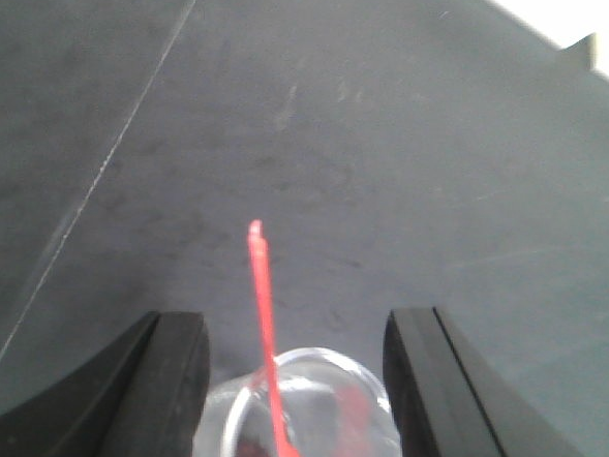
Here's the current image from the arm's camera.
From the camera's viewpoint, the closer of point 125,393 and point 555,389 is point 125,393.
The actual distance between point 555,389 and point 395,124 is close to 7.0 inches.
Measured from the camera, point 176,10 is 10.8 inches away.
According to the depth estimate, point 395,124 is 12.4 inches from the camera.
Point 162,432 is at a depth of 2.9 inches.
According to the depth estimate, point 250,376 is 8.5 inches from the camera.
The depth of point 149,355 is 3.7 inches.
